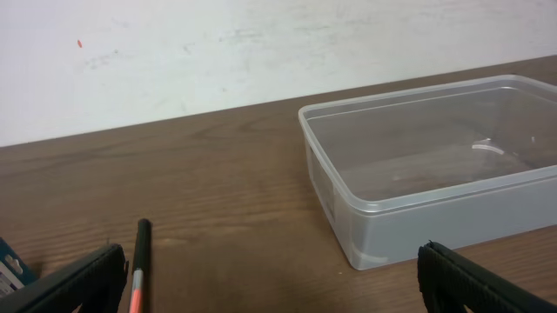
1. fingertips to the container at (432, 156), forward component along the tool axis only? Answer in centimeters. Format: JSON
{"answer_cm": 29.9}
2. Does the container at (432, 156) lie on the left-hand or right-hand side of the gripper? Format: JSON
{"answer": "right"}
